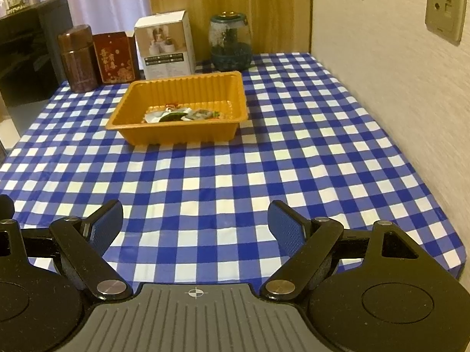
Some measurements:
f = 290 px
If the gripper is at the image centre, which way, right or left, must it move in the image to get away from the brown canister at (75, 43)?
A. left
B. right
B
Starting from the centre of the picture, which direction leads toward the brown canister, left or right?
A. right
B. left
B
